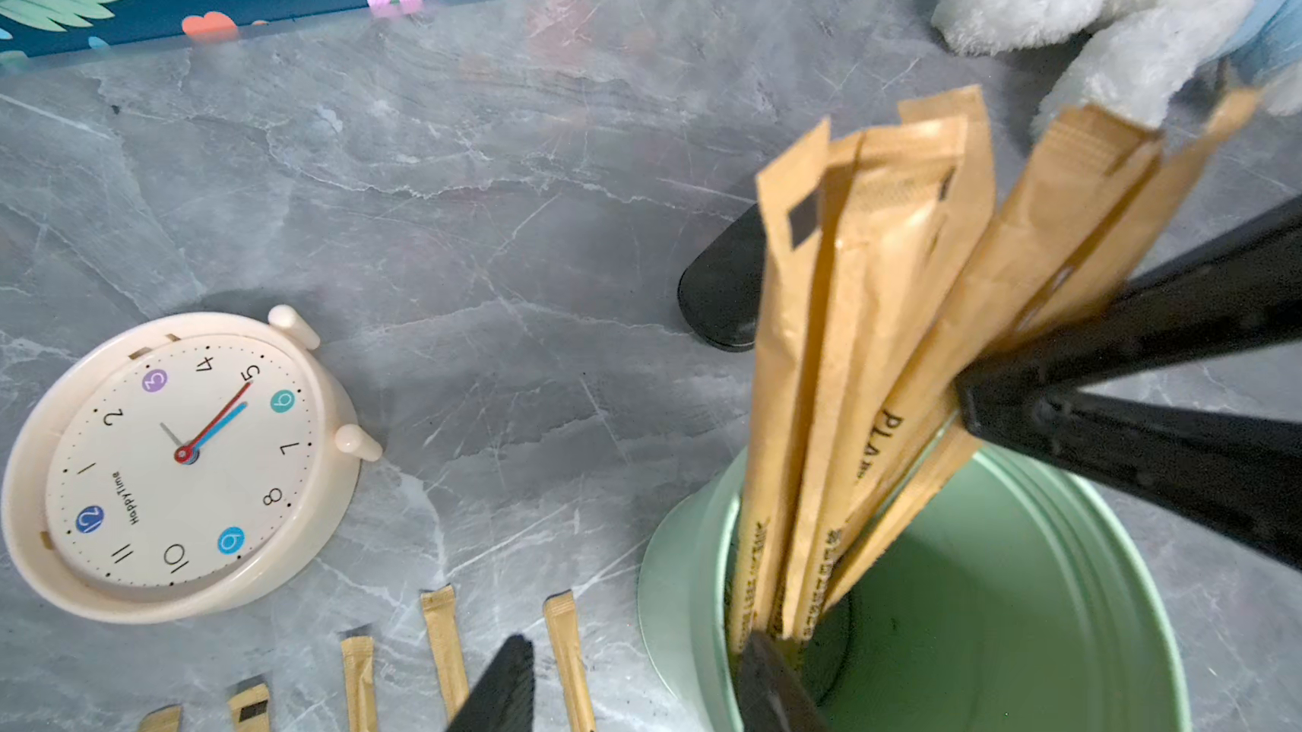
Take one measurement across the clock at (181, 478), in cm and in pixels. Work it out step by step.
Physical size ≈ 12.9 cm
Edge pixels: (105, 342), (250, 600)
Size in pixels = sqrt((250 - 105)^2 + (600 - 342)^2) = 296 px
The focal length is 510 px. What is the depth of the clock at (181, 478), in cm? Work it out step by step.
Depth = focal length * physical size / size in pixels = 510 * 12.9 / 296 = 22.2 cm
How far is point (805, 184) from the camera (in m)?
0.072
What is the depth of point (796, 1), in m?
0.410
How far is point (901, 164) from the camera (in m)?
0.074
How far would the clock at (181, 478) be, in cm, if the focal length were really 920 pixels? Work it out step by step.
Depth = focal length * physical size / size in pixels = 920 * 12.9 / 296 = 40.1 cm
